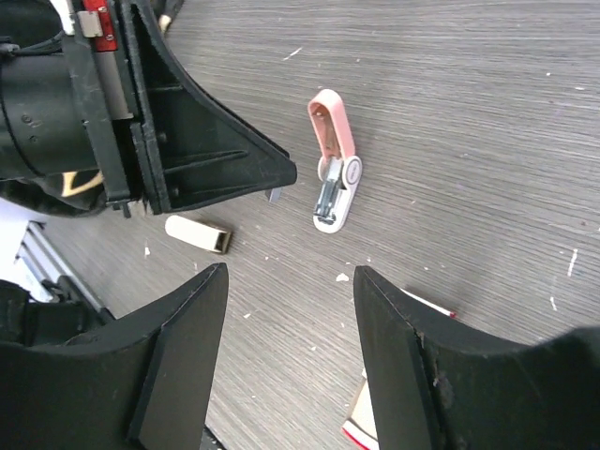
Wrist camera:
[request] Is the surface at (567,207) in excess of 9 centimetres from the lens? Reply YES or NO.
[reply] YES
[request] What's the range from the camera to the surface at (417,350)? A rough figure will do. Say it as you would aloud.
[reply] Seven centimetres
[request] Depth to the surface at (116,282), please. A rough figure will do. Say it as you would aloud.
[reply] Forty-nine centimetres
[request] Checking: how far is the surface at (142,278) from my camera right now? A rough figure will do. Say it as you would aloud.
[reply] Forty-six centimetres
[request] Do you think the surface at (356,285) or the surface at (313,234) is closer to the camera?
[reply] The surface at (356,285)
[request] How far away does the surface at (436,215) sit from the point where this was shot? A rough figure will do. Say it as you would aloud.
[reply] Twenty-seven centimetres
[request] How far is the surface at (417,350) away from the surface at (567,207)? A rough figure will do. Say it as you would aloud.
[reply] Twenty-one centimetres
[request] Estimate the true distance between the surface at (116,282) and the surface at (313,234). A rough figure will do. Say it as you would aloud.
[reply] Thirty-one centimetres
